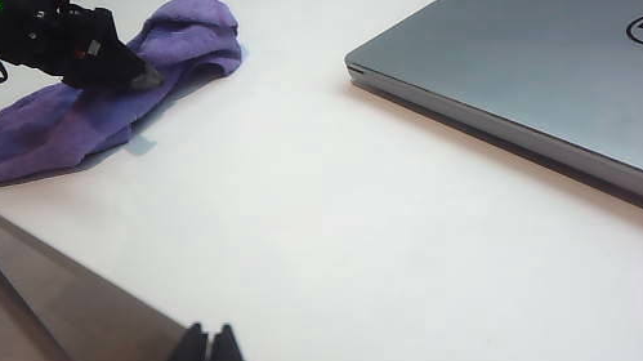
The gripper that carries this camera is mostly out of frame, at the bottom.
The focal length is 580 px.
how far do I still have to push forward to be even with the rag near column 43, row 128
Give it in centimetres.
about 35.8cm
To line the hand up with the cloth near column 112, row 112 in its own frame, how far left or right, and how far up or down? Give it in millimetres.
left by 121mm, then down by 157mm
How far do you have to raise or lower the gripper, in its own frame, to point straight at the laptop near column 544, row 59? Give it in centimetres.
down by 6.9cm
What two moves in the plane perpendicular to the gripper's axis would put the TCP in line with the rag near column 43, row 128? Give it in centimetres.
left by 19.0cm, then down by 18.6cm
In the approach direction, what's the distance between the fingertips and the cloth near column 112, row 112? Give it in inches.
about 13.2in
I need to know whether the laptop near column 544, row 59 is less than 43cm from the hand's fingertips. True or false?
true
